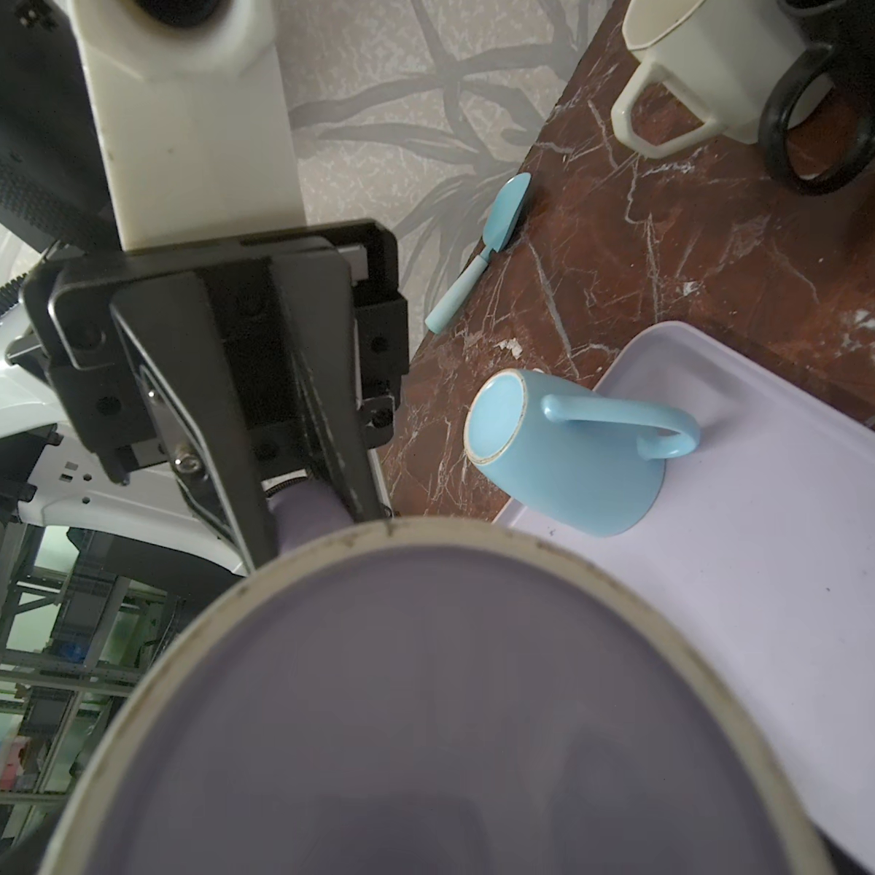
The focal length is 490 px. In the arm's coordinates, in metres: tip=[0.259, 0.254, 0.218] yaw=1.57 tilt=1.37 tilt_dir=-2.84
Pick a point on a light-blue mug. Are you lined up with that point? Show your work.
Light-blue mug: pixel (575, 450)
Where the gripper would land if lowered straight down: (868, 814)
Error right in the image ≈ -0.033 m
Error up in the image ≈ 0.157 m
Image right, in the arm's axes = (cos(yaw), sin(yaw)) = (cos(1.57), sin(1.57)) = (0.001, 1.000)
Image up, in the arm's axes = (-sin(yaw), cos(yaw)) = (-1.000, 0.001)
Move = error right * image right + error up * image up = -0.033 * (0.001, 1.000) + 0.157 * (-1.000, 0.001) = (-0.157, -0.033) m
Target = tip + move = (0.259, 0.254) + (-0.157, -0.033) = (0.102, 0.221) m
Length of the move = sqrt((-0.157)^2 + (-0.033)^2) = 0.160 m
Lined up (within 0.02 m)? 0.160 >= 0.02, so no
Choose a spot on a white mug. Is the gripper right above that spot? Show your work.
White mug: pixel (716, 49)
Where the gripper would land if lowered straight down: (868, 814)
Error right in the image ≈ 0.130 m, after correcting for the viewing angle (in raw pixels, the point is left of the landing spot)
Error up in the image ≈ 0.300 m
Image right, in the arm's axes = (cos(yaw), sin(yaw)) = (cos(1.57), sin(1.57)) = (0.001, 1.000)
Image up, in the arm's axes = (-sin(yaw), cos(yaw)) = (-1.000, 0.001)
Move = error right * image right + error up * image up = 0.130 * (0.001, 1.000) + 0.300 * (-1.000, 0.001) = (-0.300, 0.130) m
Target = tip + move = (0.259, 0.254) + (-0.300, 0.130) = (-0.041, 0.384) m
Length of the move = sqrt((-0.300)^2 + 0.130^2) = 0.327 m
Lined up (within 0.02 m)? 0.327 >= 0.02, so no
